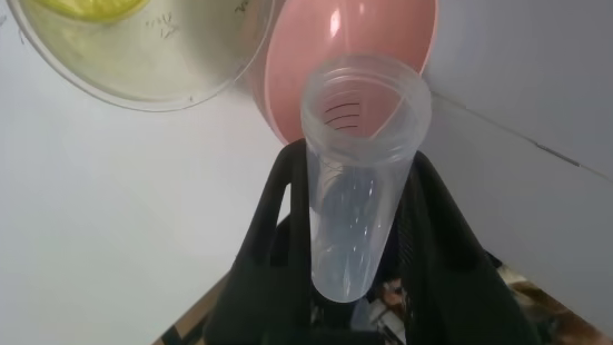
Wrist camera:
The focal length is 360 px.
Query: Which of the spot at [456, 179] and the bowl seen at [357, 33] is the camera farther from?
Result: The spot at [456, 179] is more distant.
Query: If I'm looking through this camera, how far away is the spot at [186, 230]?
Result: Roughly 31.8 cm.
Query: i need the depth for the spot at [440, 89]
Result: Approximately 42.3 cm.
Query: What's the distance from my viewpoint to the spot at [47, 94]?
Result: Roughly 19.8 cm from the viewpoint.
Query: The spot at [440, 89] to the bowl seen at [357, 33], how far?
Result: About 18.1 cm apart.
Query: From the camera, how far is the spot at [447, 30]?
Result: It's roughly 34.3 cm from the lens.
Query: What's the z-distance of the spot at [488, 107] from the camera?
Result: The depth is 37.6 cm.
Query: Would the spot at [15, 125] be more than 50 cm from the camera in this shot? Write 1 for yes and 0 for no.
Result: 0
